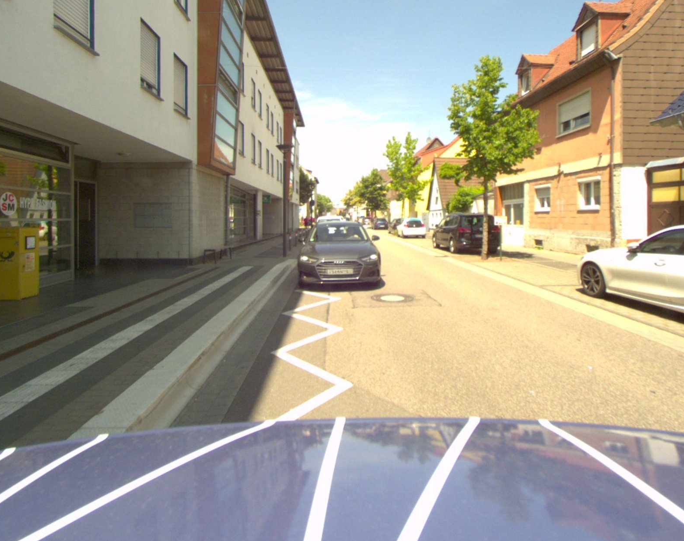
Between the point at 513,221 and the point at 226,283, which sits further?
the point at 513,221

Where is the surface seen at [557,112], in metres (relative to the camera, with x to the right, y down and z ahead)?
(9.01, -6.60, 15.84)

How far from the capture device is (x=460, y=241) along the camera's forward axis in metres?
15.8

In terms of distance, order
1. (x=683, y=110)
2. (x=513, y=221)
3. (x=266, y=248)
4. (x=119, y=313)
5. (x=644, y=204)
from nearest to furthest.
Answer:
(x=119, y=313) < (x=683, y=110) < (x=644, y=204) < (x=266, y=248) < (x=513, y=221)

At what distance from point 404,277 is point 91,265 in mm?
8729

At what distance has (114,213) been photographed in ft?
36.9

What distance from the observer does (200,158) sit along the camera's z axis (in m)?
11.3

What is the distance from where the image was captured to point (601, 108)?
1332 centimetres

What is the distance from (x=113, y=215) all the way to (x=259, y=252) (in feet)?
22.3

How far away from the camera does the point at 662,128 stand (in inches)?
385

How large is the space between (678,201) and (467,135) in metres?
6.57

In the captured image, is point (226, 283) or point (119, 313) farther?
point (226, 283)

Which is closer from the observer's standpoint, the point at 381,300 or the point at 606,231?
the point at 381,300

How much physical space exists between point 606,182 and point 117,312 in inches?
590

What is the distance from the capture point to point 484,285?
33.5 feet

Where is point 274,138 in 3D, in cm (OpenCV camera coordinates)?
(-451, -890, 2574)

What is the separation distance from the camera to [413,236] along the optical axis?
91.4ft

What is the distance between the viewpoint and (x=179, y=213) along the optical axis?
445 inches

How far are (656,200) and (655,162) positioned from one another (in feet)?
4.10

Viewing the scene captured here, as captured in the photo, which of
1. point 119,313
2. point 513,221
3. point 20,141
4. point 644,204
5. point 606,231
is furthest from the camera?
point 513,221

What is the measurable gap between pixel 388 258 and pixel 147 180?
363 inches

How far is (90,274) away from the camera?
424 inches

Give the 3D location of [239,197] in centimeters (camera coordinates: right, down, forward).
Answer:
(-682, -485, 2585)
